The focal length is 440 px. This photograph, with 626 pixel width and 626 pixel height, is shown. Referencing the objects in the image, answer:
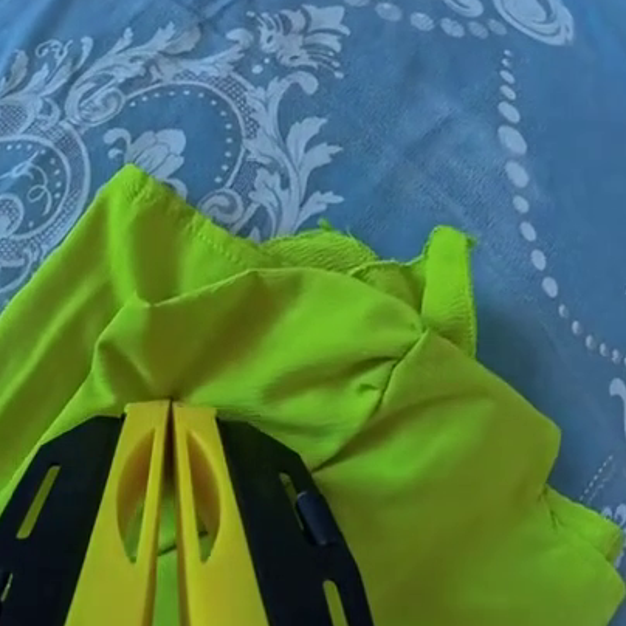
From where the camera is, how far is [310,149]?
0.391 metres

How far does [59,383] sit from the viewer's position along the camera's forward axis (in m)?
0.276

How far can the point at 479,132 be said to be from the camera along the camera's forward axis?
42.6 cm

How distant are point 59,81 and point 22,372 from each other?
12.36 inches

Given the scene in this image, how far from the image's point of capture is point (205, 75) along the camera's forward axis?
39.9 cm

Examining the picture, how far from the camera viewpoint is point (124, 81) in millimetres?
385

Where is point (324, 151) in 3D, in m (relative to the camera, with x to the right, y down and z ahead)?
(0.016, -0.144, 0.393)

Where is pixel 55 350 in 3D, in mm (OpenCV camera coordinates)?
(-187, 22, 281)

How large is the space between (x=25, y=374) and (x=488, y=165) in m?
0.451

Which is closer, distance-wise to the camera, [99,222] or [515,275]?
[99,222]

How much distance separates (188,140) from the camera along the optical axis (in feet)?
1.216

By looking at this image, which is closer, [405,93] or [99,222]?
[99,222]

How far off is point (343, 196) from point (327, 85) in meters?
0.125

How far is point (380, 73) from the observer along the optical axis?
42.8 centimetres

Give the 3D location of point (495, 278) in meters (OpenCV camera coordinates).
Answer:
(0.162, -0.036, 0.389)

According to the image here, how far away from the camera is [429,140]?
41.5cm

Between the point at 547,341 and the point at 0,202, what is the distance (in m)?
0.510

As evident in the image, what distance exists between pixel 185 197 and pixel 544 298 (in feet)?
1.073

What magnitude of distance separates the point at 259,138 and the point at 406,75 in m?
0.178

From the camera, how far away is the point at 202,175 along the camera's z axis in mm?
362
